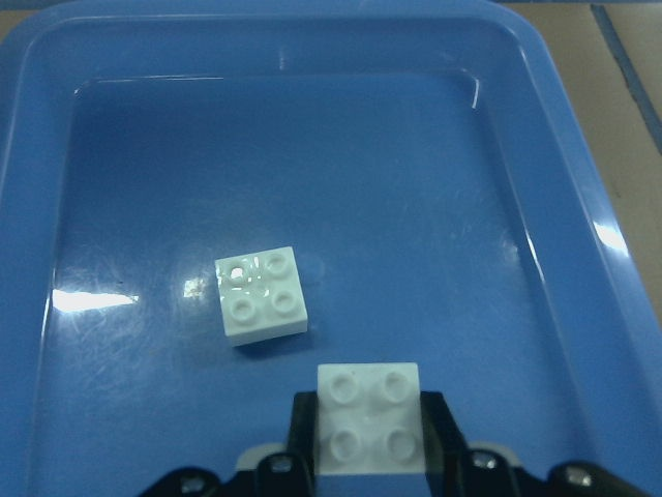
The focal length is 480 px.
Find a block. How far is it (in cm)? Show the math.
Pixel: (263, 305)
Edges: (253, 254), (268, 338)
Size in the image = sqrt((268 - 253)**2 + (338 - 254)**2) = 85 px
Physical size ~ 3.5 cm
Distance from the camera = focal length * physical size / size in the image = 480 * 3.5 / 85 = 19.8 cm
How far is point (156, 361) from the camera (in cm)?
19.5
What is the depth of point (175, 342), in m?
0.199
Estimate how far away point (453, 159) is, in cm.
24.9
